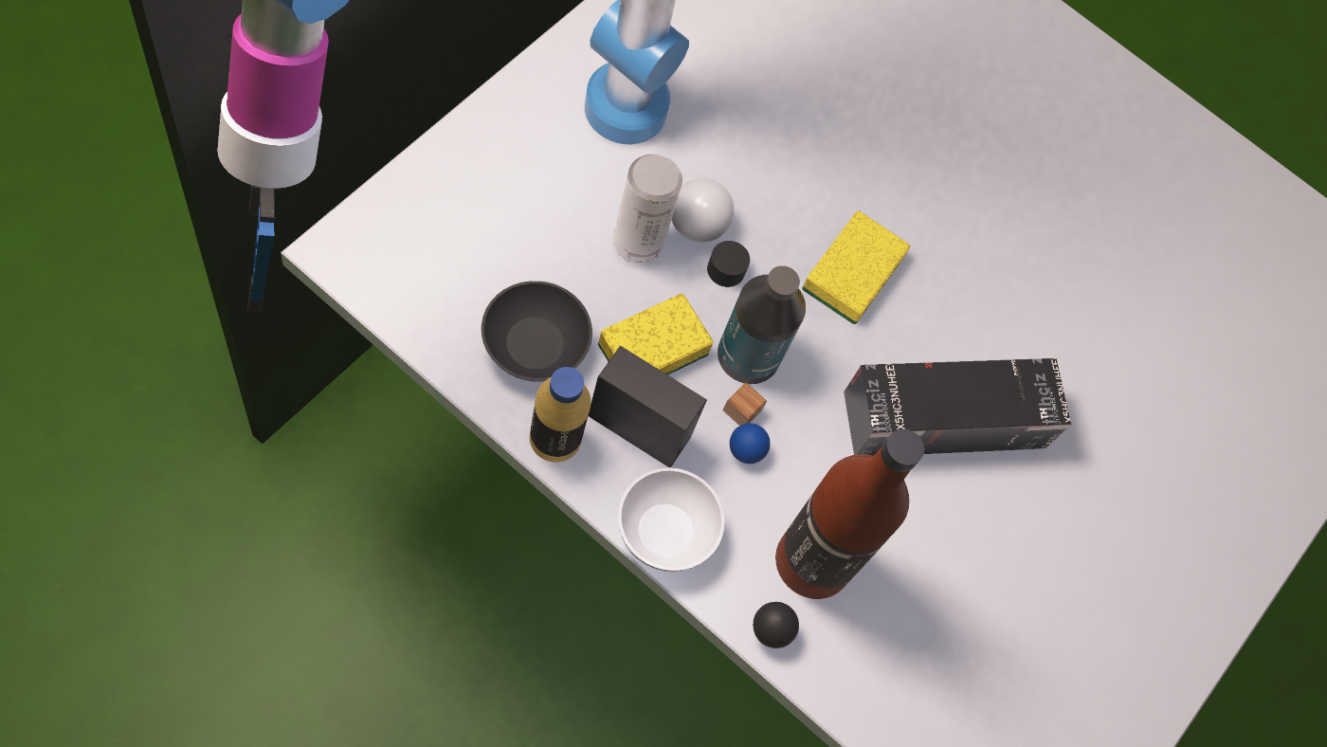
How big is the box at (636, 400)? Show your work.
Physical size ≈ 10.1 cm
Endpoints: (598, 377), (691, 435)
Size in pixels = √((691 − 598)² + (435 − 377)²) = 110 px
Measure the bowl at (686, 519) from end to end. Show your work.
Physical size ≈ 9.9 cm
Endpoints: (618, 519), (723, 519)
Size in pixels = 723 − 618 = 105 px
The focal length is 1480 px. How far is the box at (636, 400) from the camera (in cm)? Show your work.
Depth = focal length × physical size ÷ size in pixels = 1480 × 10.1 ÷ 110 = 135.9 cm
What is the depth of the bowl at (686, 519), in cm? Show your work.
Depth = focal length × physical size ÷ size in pixels = 1480 × 9.9 ÷ 105 = 139.5 cm
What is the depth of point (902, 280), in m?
1.566
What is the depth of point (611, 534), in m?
1.403
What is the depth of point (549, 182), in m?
1.552
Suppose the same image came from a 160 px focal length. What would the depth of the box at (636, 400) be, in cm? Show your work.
Depth = focal length × physical size ÷ size in pixels = 160 × 10.1 ÷ 110 = 14.7 cm
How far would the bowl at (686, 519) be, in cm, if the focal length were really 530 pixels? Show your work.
Depth = focal length × physical size ÷ size in pixels = 530 × 9.9 ÷ 105 = 50.0 cm
